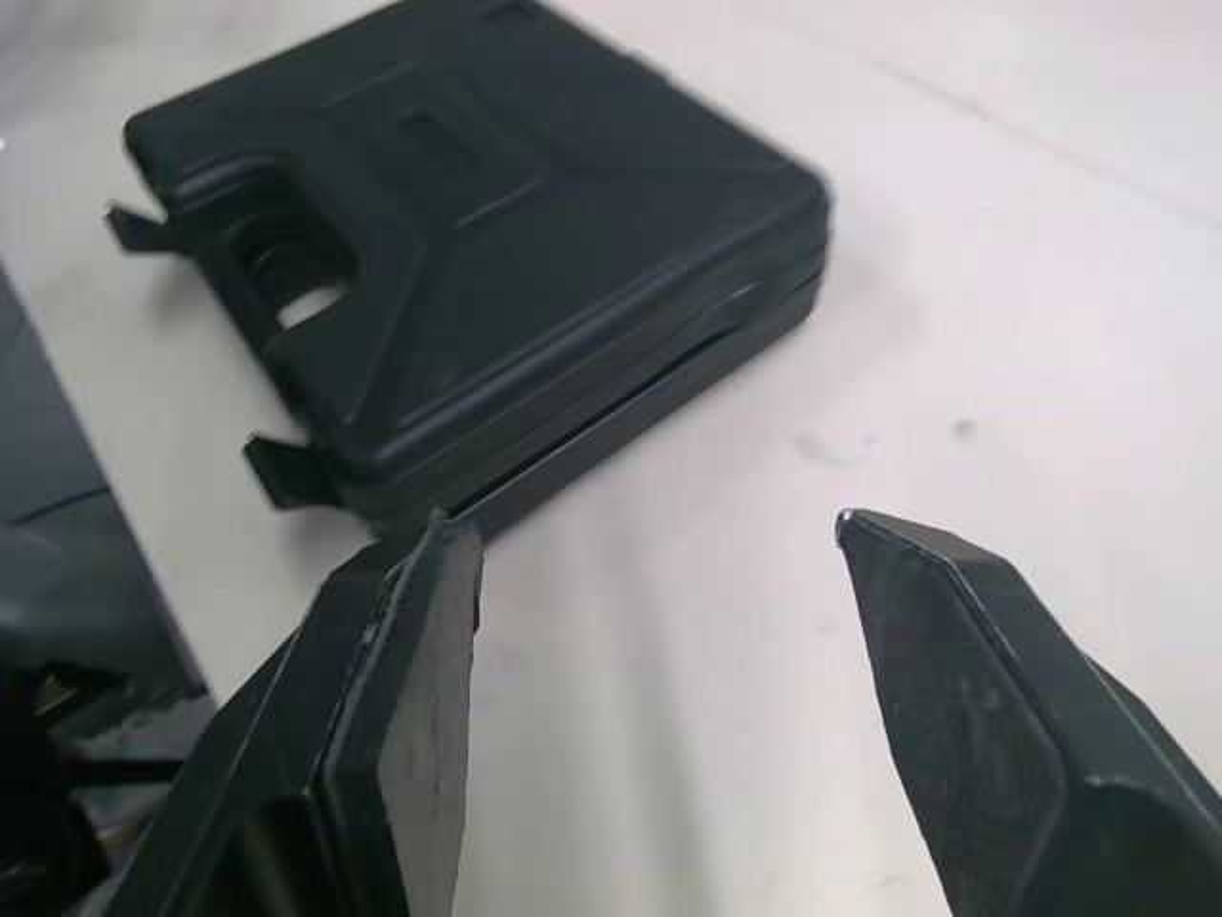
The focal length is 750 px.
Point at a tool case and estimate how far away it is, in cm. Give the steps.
Position in the image: (531, 247)
Edges: (257, 358), (695, 101)
Size in pixels = √((695 − 257)² + (358 − 101)²) = 508 px
Physical size ≈ 16.2 cm
Distance from the camera = focal length × physical size ÷ size in pixels = 750 × 16.2 ÷ 508 = 23.9 cm
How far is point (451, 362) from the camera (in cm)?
20.0
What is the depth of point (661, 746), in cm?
20.0
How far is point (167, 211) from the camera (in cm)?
25.8
